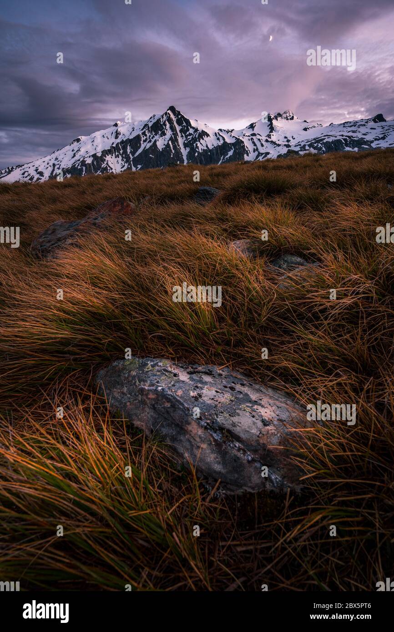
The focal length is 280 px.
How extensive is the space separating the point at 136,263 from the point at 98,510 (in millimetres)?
2571

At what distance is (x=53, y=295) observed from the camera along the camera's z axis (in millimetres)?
2754

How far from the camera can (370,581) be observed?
1082 millimetres

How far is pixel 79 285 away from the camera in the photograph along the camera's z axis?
2984mm

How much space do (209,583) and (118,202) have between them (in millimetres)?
6582

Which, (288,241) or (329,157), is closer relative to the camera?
(288,241)

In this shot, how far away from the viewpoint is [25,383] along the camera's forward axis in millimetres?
2020

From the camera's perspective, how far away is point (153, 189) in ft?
26.9

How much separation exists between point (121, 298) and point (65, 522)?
6.09 feet

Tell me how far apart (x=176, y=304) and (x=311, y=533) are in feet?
5.64

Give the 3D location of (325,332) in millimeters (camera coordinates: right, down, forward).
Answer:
(1053, 132, 2258)

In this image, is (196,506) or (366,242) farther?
(366,242)

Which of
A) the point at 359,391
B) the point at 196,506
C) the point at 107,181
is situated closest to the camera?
the point at 196,506

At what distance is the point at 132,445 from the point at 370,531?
1.24 meters

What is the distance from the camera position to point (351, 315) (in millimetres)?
2344

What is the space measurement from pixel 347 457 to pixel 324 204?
4866 mm

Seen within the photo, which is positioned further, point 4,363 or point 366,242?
point 366,242

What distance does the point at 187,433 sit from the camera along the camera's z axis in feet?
5.30

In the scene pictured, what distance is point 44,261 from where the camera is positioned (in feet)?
13.5

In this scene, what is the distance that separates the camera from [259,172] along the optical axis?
23.1ft

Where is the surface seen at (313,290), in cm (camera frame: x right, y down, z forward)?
(110, -24, 261)

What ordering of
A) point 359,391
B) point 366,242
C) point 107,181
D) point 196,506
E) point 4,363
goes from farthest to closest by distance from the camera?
1. point 107,181
2. point 366,242
3. point 4,363
4. point 359,391
5. point 196,506

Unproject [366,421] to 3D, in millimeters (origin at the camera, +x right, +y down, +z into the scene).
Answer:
(912, 568, 1479)
